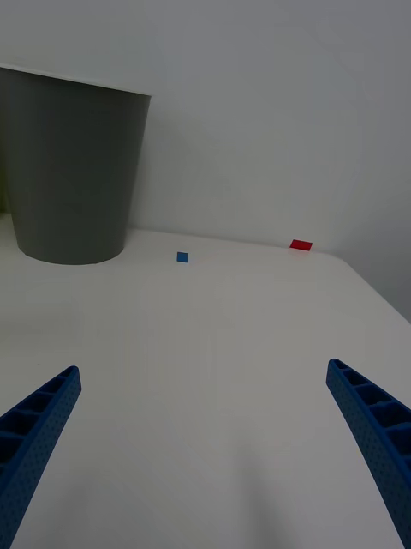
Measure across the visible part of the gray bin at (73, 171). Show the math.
True size ≈ 22.9 cm
Opposite edges: (43, 260), (75, 81)
Apparent size = √((75 - 43)² + (260 - 81)²) = 182 px
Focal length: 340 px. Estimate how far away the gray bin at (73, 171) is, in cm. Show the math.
Distance from the camera = focal length · true size / apparent size = 340 · 22.9 / 182 = 42.8 cm
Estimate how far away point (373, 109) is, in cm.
56.7
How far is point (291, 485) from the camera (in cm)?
23.5
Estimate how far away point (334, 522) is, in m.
0.218
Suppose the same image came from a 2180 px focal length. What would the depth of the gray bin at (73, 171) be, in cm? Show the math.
Distance from the camera = focal length · true size / apparent size = 2180 · 22.9 / 182 = 274.3 cm
